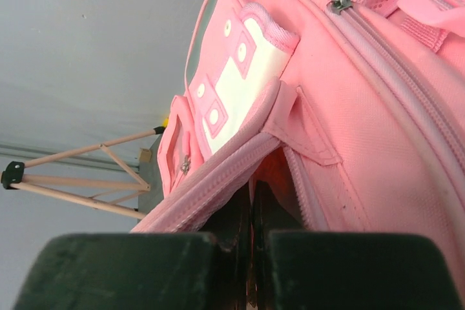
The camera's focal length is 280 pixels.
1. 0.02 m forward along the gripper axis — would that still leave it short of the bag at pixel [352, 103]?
No.
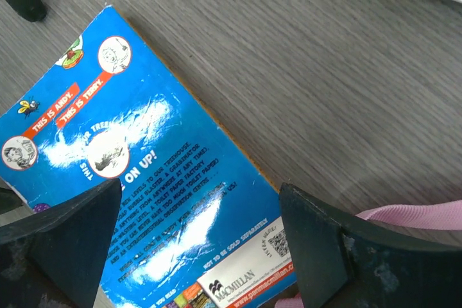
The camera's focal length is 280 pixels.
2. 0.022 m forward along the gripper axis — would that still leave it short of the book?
Yes.
